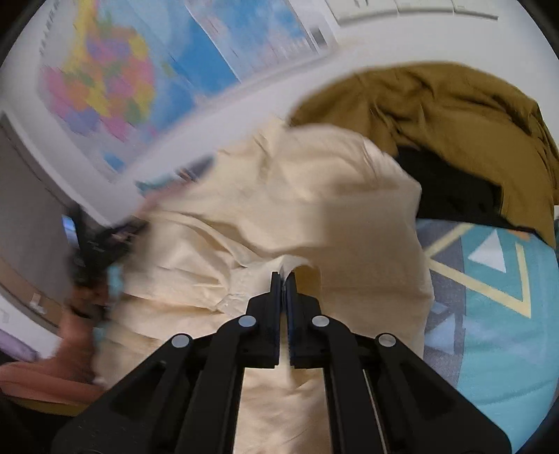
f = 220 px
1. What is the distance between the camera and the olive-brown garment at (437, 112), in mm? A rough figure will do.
The camera is 155 millimeters from the olive-brown garment at (437, 112).
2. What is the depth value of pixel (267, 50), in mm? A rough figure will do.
It's roughly 242 millimeters from the lens.
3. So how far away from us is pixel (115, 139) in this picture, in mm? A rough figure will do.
Pixel (115, 139) sits about 475 millimeters away.
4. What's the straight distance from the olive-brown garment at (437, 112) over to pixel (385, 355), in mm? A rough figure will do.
My estimate is 227 millimeters.
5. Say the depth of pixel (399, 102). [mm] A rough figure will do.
Close to 182 millimeters.
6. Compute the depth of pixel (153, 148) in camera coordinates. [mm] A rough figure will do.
It's 483 millimeters away.
